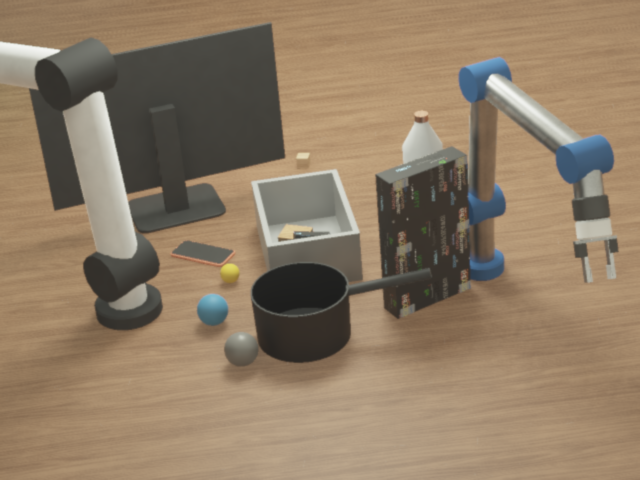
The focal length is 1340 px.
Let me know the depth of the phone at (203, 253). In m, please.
3.07 m
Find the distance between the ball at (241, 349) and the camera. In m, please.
2.65 m
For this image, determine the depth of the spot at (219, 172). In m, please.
3.26 m
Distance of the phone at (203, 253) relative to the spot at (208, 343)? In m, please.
0.35 m
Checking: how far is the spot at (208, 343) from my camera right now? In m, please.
2.78 m
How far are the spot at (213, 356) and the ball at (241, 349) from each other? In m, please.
0.10 m
